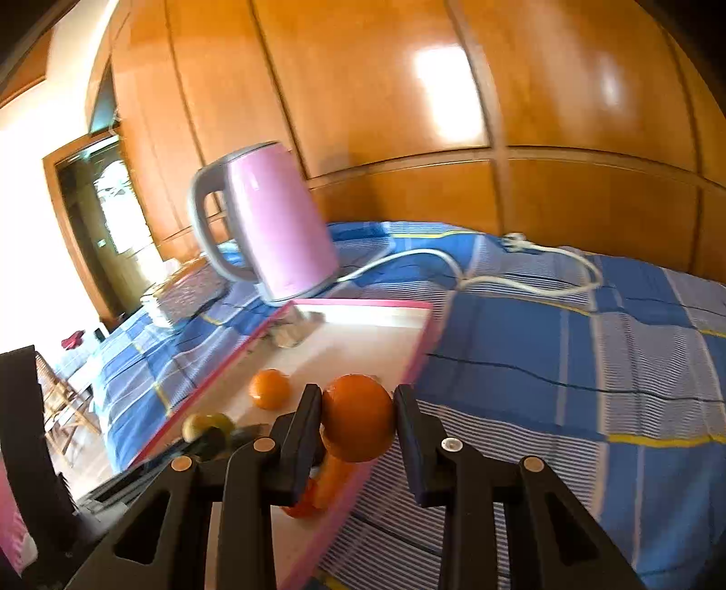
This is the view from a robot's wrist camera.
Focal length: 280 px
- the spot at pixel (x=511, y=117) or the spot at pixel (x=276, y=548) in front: the spot at pixel (x=276, y=548)
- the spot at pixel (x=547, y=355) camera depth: 209 mm
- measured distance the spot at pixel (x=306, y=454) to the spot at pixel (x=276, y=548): 120 mm
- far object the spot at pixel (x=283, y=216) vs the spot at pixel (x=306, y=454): the spot at pixel (x=283, y=216)
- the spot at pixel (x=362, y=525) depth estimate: 136 mm
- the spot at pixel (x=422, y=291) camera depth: 324 mm
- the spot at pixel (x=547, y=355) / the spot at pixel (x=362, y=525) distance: 207 mm
